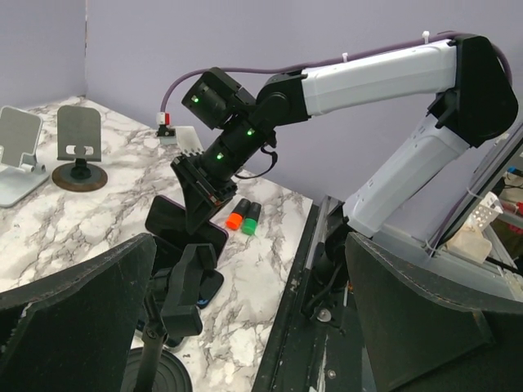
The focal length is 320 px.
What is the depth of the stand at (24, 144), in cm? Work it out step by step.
Actual size ≈ 13.9 cm
Endpoints: (24, 112), (24, 197)
Size in the image = 197 − 112 = 85 px
Depth = focal length × actual size ÷ size in the image = 320 × 13.9 ÷ 85 = 52.3 cm
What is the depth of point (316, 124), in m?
0.78
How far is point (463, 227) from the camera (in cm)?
82.5
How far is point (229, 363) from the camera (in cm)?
42.2
